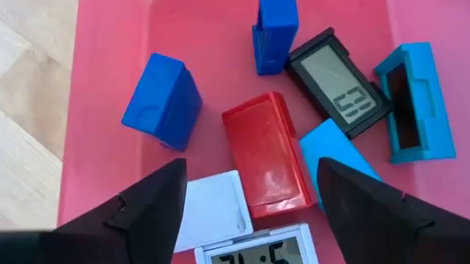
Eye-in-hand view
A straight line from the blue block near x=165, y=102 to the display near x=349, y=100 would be 10.7 cm long.
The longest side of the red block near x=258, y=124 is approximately 5.9 cm.
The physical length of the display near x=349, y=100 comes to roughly 6.1 cm.
